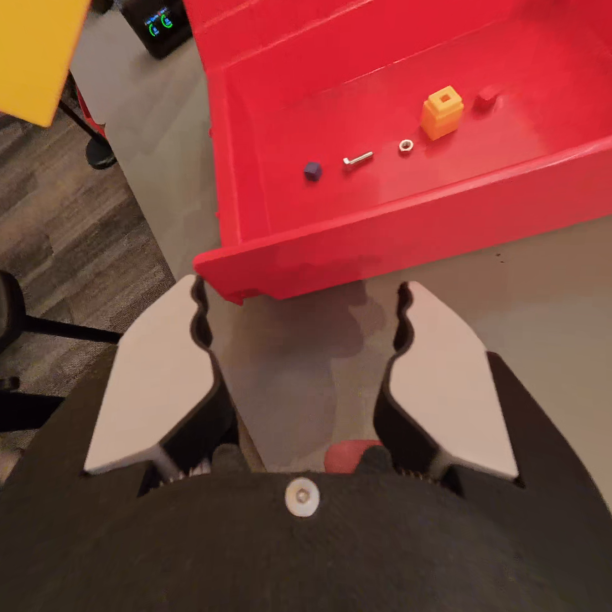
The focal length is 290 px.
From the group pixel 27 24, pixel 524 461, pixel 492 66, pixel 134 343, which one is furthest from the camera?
pixel 492 66

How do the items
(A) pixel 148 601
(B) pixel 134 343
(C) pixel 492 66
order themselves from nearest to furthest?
(A) pixel 148 601
(B) pixel 134 343
(C) pixel 492 66

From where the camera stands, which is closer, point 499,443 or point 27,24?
point 499,443

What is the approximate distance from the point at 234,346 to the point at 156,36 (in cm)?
39.5

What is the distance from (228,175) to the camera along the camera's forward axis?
0.644 feet

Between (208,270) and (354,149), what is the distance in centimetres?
16.9

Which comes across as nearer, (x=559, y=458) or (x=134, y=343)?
(x=559, y=458)

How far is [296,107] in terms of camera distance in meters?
0.259

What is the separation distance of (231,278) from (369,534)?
0.125m

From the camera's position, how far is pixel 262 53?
0.223 m

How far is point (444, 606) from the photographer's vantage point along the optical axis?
40mm

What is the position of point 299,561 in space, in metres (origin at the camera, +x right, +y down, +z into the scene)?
(-0.001, 0.038, 0.043)

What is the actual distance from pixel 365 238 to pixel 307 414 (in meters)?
0.125

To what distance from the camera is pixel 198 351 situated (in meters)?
0.083

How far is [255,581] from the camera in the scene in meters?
0.041

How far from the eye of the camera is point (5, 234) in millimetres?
1450

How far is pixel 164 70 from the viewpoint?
0.343 metres

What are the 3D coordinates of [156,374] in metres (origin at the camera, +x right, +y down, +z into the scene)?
(-0.040, 0.018, 0.076)

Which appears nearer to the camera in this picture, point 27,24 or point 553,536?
point 553,536

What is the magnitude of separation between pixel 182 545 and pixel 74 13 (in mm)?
212

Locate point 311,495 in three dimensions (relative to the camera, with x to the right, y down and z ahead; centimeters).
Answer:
(0.1, 3.3, 5.2)

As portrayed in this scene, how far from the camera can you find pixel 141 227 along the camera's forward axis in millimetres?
1227
